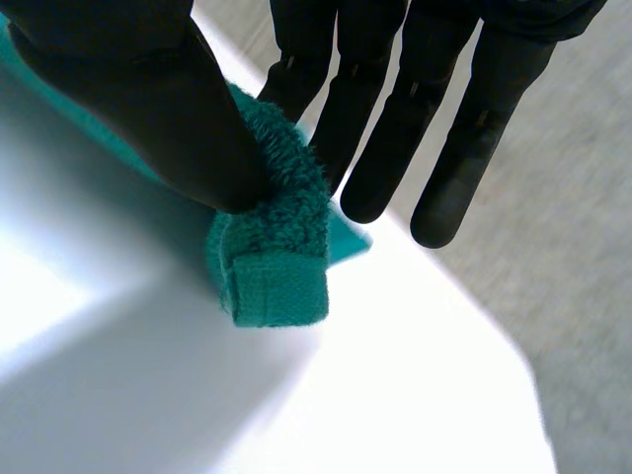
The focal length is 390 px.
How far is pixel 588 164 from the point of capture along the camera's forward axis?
19.68 inches

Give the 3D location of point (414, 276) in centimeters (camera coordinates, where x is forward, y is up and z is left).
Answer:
(47.0, -5.1, -12.3)

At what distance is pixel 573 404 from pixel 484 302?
20.3cm

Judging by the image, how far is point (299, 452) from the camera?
209 mm

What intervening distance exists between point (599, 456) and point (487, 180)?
0.467 m

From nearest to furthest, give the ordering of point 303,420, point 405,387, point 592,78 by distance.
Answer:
point 303,420
point 405,387
point 592,78

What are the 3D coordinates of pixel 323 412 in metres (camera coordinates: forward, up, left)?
(0.238, -0.110, -0.007)

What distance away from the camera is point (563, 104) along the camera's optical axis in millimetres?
486

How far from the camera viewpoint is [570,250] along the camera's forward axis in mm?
537

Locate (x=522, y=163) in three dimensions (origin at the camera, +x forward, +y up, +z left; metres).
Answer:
(0.524, 0.095, -0.285)

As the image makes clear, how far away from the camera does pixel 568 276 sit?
547 mm

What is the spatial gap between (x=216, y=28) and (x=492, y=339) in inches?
25.12

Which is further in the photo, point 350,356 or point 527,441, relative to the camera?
point 527,441

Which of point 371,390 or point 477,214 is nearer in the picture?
point 371,390

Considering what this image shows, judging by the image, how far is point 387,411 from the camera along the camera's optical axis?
28.0 cm

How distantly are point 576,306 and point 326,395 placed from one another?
0.479 meters

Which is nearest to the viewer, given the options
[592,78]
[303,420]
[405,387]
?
[303,420]

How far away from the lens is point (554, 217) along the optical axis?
533 millimetres

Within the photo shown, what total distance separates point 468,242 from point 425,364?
282 millimetres

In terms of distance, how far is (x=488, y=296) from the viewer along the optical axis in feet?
1.958

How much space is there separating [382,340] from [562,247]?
36.4 cm

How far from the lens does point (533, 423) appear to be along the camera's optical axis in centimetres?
46.1
